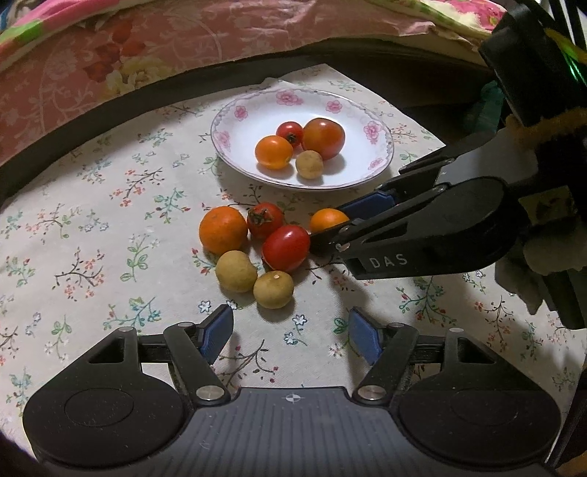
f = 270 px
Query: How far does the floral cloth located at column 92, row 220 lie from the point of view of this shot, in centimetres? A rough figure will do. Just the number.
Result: 21
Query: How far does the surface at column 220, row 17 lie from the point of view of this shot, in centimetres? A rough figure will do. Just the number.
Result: 25
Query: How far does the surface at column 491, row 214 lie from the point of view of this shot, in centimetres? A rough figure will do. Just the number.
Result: 8
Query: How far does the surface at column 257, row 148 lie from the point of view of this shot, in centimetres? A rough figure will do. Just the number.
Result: 23
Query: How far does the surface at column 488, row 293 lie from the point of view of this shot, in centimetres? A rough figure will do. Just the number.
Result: 20
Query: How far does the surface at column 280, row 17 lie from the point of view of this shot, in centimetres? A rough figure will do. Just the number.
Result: 29
